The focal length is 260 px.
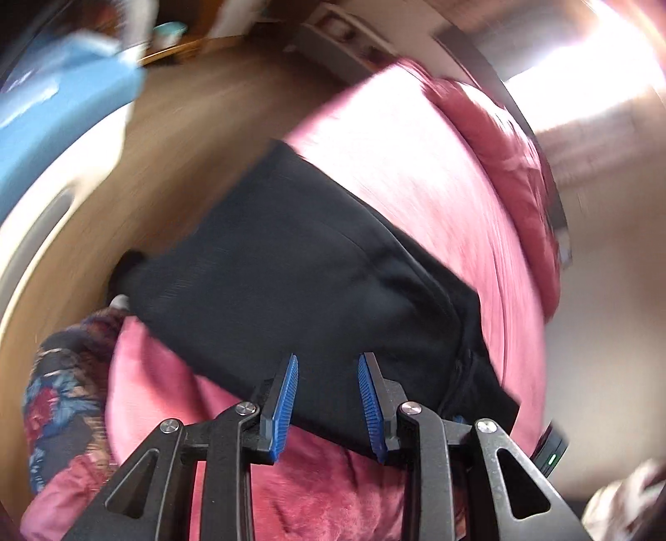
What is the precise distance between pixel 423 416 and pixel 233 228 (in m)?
0.16

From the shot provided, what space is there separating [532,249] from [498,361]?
3.176ft

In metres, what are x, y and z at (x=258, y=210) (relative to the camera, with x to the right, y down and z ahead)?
(-0.051, -0.059, 0.179)

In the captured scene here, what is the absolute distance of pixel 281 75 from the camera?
2.973ft

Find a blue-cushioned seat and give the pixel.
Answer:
(63,92)

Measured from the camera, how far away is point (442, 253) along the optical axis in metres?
0.34

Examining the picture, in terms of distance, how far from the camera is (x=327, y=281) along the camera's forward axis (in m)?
0.20

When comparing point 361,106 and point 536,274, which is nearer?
point 361,106

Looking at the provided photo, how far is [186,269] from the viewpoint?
141 millimetres

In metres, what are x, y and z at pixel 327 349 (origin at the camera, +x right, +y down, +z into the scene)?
(0.000, 0.044, 0.186)

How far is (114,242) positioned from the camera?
0.44 metres

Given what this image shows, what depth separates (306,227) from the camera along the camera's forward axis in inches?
7.93

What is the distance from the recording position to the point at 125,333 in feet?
0.40

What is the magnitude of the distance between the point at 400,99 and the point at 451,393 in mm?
641

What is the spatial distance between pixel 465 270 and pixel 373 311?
255 mm

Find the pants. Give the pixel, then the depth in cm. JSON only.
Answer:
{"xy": [316, 266], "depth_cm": 19.8}

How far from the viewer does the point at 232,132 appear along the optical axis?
27.17 inches

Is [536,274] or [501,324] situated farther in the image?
[536,274]

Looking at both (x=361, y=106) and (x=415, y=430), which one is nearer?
(x=415, y=430)
